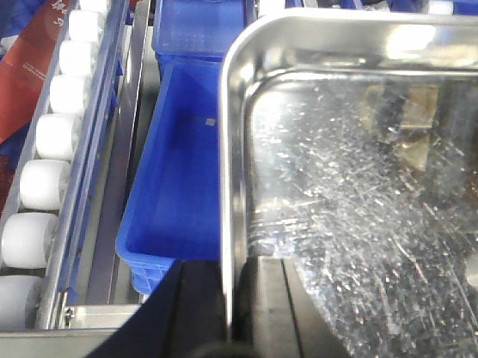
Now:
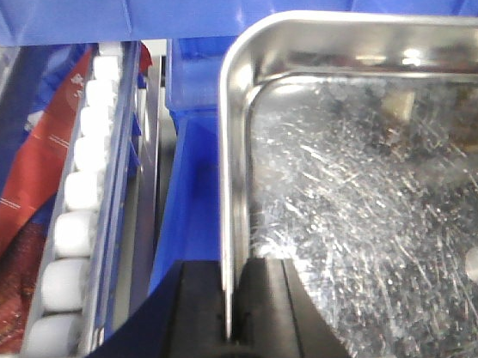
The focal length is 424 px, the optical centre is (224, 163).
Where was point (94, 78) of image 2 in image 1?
[78, 8]
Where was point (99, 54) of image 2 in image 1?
out of view
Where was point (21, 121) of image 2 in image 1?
out of view
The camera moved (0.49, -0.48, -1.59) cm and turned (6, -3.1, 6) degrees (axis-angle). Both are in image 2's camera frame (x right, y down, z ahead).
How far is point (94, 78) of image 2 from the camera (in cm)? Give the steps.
Match in image 1: (78, 8)
Lens distortion: small
Without the rotation = (78, 8) rotated by (-6, 3.1, -6) degrees = (95, 73)
Parallax in y = 73 - 78 = -5 px, too small to triangulate
Depth ~ 41.1 cm
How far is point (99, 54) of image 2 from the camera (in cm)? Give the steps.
Match in image 1: out of view, so can't triangulate
Depth ~ 42.2 cm
